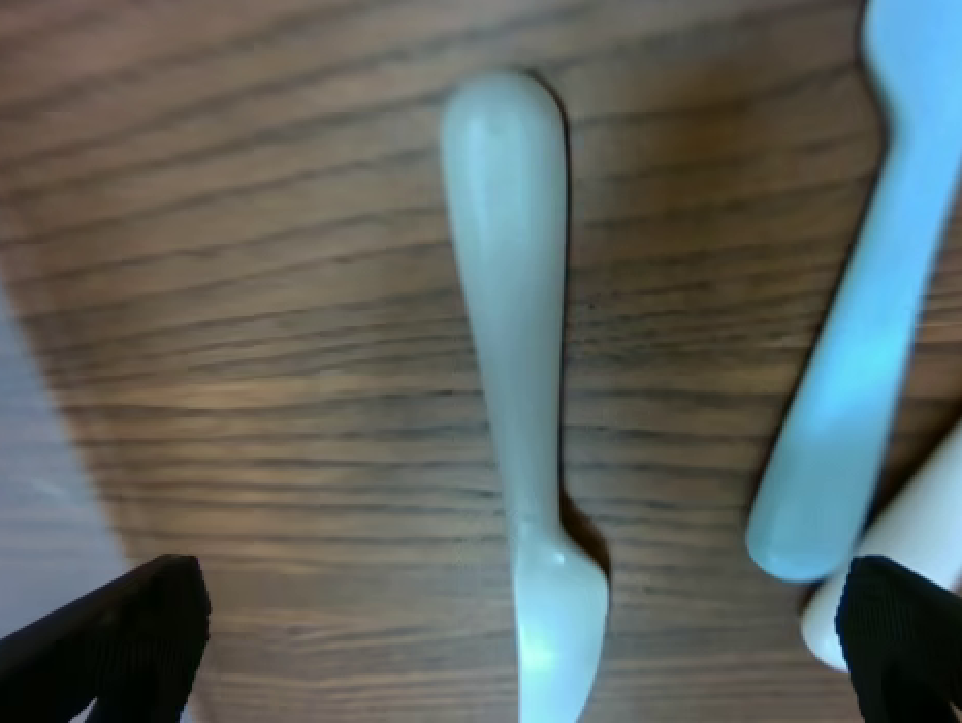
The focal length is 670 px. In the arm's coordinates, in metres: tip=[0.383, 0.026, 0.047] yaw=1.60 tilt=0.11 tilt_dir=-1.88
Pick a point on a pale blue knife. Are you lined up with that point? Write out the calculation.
Pale blue knife: pixel (942, 21)
Spot straight below the gripper: (538, 415)
Error right in the picture ≈ 0.064 m
Error up in the picture ≈ 0.076 m
Picture right, in the arm's axes = (cos(yaw), sin(yaw)) = (cos(1.60), sin(1.60)) = (-0.029, 1.000)
Picture up, in the arm's axes = (-sin(yaw), cos(yaw)) = (-1.000, -0.029)
Move = error right × picture right + error up × picture up = 0.064 × (-0.029, 1.000) + 0.076 × (-1.000, -0.029) = (-0.078, 0.062) m
Target = tip + move = (0.383, 0.026) + (-0.078, 0.062) = (0.305, 0.088) m
Length of the move = √((-0.078)² + 0.062²) = 0.100 m
Lined up (within 0.02 m)? 0.100 ≥ 0.02, so no
